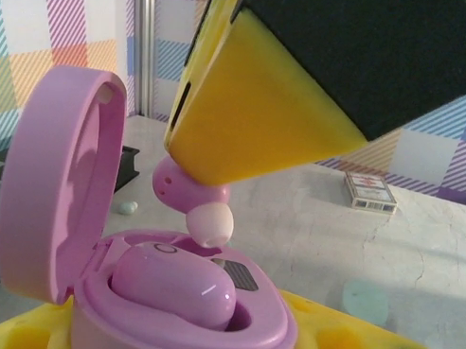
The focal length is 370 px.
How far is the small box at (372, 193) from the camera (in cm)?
52.1
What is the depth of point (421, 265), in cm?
44.1
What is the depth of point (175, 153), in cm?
8.6
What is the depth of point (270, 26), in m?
0.06
